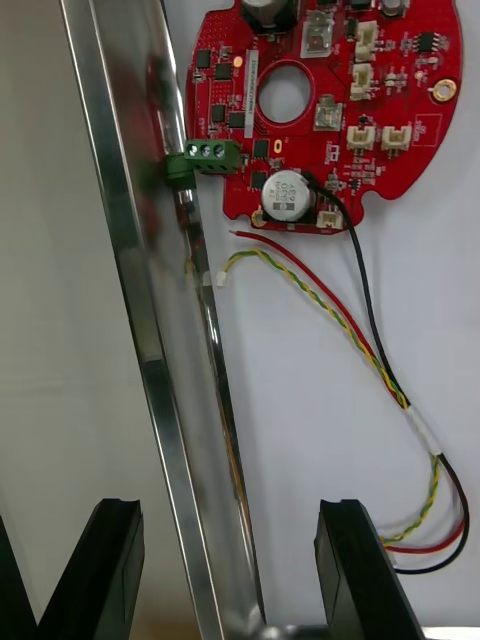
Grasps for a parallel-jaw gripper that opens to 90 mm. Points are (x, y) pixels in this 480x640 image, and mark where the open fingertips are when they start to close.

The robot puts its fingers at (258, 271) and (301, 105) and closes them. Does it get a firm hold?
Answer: Yes

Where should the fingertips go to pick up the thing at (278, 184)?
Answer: [[272, 249], [310, 139]]

